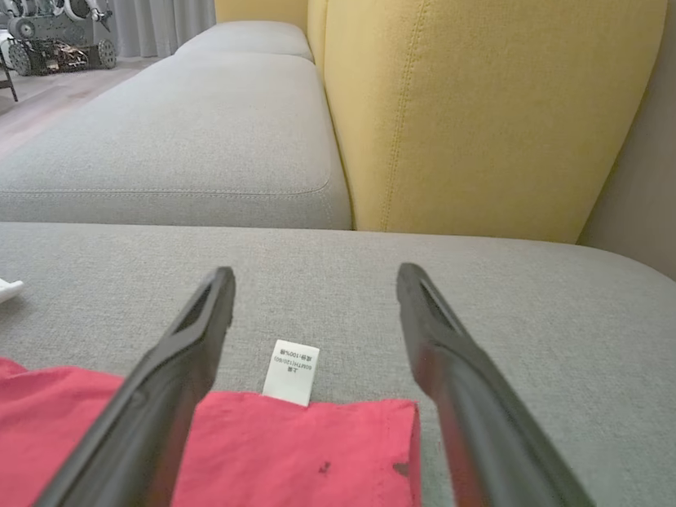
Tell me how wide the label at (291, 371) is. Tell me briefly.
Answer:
I'd say 2.8 cm.
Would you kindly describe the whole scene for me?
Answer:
A gripper with two dark fingers is held over a grey sofa, with a piece of red fabric lying below it. The sofa has a yellow backrest. In the background, there is a wheeled machine on the floor near a grey curtain.
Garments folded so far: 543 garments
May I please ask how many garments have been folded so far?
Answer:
543 garments
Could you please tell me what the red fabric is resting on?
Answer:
The red fabric is resting on the grey sofa.
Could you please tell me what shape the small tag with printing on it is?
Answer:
The small tag is rectangular.
